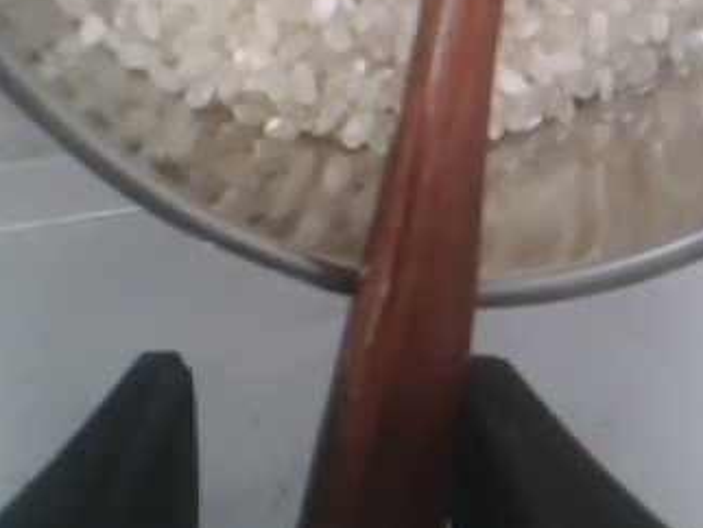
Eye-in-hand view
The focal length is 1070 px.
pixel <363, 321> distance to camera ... 10.6 cm
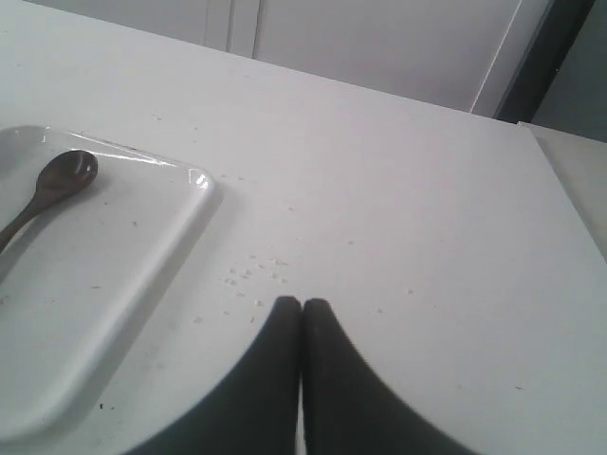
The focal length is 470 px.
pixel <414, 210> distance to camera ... 45.0 cm
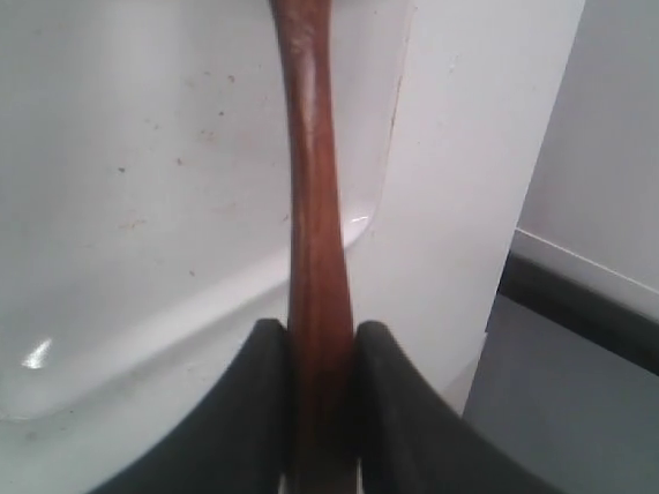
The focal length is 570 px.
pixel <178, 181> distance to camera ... 26.1 cm
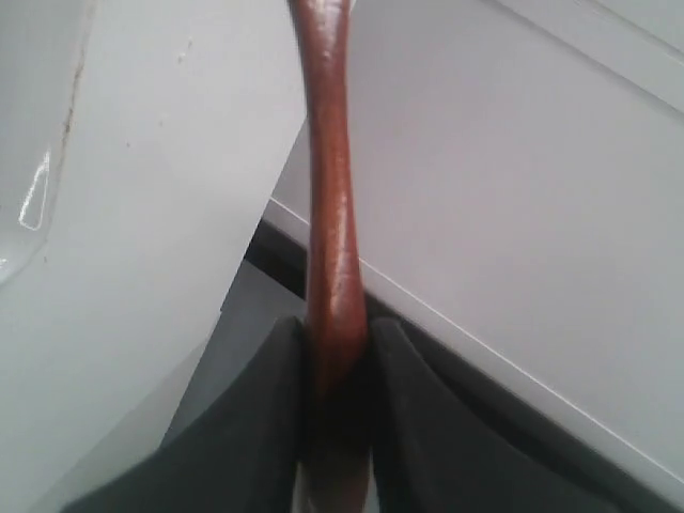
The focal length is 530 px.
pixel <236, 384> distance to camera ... 8.8 cm
